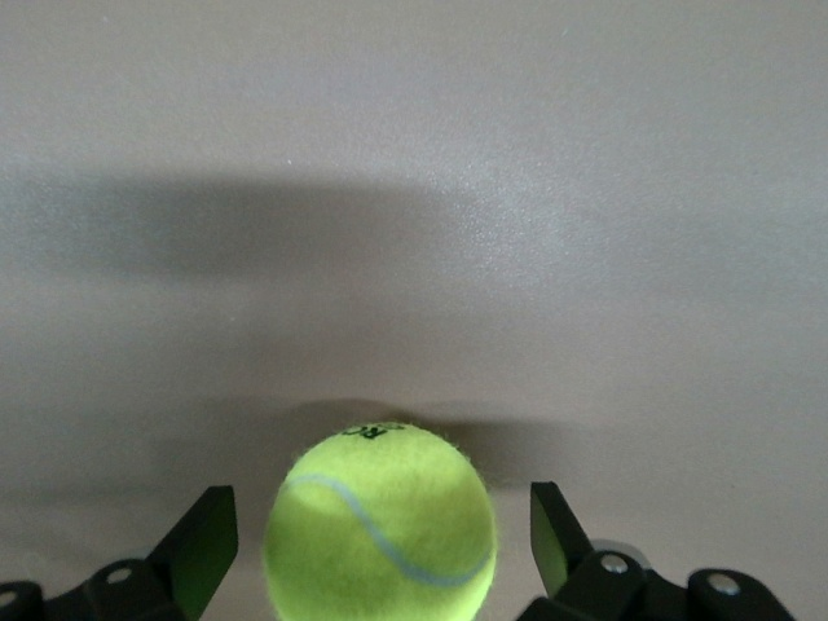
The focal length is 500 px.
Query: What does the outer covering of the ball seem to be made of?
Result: It seems to be covered in fuzzy felt.
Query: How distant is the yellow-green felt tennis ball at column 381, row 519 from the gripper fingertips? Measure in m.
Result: It's 0.041 meters.
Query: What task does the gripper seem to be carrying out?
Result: It seems to be lining up to grasp the ball between its two fingers.
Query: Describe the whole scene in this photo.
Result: A bright yellow-green tennis ball sits on a plain greyish surface at the bottom of the view. A black gripper finger is on each side of it, and soft shadows fall across the otherwise empty surface.
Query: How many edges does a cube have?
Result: Twelve edges
